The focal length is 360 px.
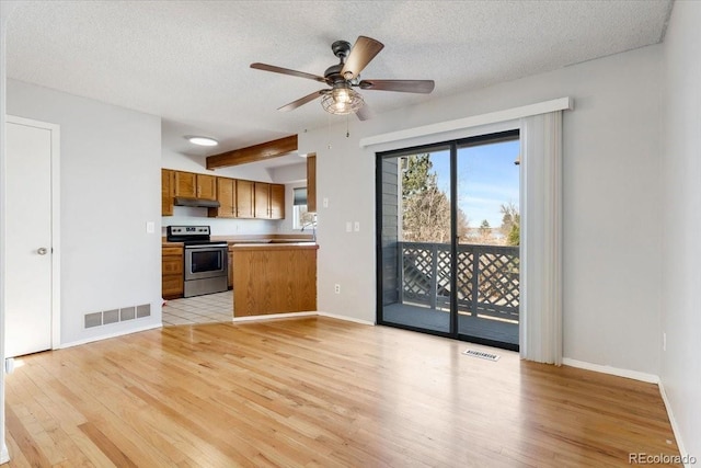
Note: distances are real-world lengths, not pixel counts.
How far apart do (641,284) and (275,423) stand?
2680 millimetres

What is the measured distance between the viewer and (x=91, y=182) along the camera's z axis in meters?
3.58

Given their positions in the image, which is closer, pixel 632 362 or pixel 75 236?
pixel 632 362

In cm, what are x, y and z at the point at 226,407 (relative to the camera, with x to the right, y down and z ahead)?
(-77, 107, 222)

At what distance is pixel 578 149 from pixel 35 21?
12.6 feet

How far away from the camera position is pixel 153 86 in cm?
322

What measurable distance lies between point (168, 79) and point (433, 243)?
3.35 meters

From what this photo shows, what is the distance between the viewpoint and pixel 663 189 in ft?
8.00

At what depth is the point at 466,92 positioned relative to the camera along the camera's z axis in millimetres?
3426

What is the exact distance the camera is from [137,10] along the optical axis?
6.95 ft

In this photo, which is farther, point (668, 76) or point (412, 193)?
point (412, 193)

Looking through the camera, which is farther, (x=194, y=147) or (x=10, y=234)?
(x=194, y=147)

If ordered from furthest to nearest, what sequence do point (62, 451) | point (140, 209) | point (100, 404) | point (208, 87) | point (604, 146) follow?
point (140, 209) > point (208, 87) > point (604, 146) > point (100, 404) > point (62, 451)

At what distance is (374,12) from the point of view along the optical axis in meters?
2.13

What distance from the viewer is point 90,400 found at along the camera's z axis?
7.57 feet

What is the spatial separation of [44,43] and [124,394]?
2460mm

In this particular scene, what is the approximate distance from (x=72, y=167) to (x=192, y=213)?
3172 millimetres

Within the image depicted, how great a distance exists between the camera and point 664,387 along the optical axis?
7.58ft

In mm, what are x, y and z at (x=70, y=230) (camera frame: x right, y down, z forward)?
(-2680, -31, 3445)

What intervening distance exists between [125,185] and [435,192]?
3.51 metres

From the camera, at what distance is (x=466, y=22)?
225 centimetres

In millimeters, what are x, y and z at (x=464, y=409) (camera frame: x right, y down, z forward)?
(697, 1067, 2189)

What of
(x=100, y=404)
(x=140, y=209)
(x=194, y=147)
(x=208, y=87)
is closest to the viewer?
(x=100, y=404)
